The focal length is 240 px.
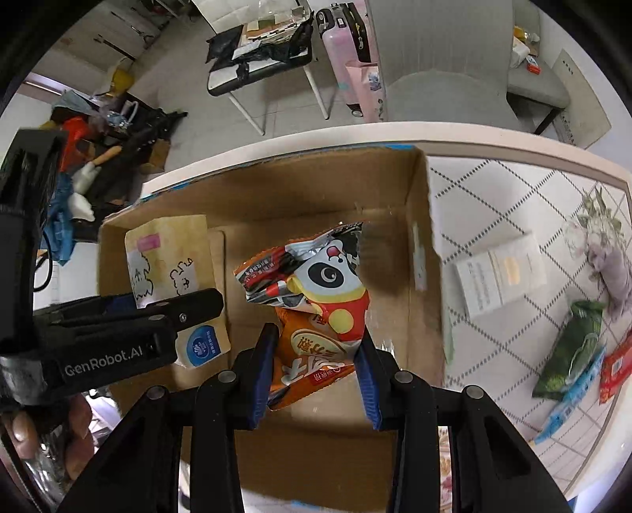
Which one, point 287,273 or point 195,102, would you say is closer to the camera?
point 287,273

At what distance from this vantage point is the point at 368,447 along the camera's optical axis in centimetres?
19.1

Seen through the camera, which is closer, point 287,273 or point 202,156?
point 287,273

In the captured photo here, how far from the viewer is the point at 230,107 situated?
1.197 meters

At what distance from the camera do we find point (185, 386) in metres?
0.289

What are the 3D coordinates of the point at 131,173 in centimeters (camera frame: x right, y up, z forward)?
(-145.7, 75.4, 143.7)

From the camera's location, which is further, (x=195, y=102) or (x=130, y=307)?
(x=195, y=102)

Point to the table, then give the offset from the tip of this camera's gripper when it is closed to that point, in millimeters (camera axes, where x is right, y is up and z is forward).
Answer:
(494, 190), offset (187, 118, 63)

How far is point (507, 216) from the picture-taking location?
18.8 cm

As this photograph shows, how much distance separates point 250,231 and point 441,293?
8.26 inches

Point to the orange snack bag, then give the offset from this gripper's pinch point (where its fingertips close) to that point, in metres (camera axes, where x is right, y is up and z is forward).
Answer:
(312, 316), offset (-0.002, 0.015, -0.022)

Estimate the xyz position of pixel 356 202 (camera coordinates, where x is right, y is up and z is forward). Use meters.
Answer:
(0.038, 0.058, 0.209)

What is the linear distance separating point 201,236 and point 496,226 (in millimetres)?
262

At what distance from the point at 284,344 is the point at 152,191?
382mm

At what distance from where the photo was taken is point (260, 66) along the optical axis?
63.5 centimetres

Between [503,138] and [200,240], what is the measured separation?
0.320 meters

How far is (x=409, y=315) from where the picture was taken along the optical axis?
0.211 meters

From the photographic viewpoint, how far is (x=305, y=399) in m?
0.237

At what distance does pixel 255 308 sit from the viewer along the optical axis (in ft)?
0.851
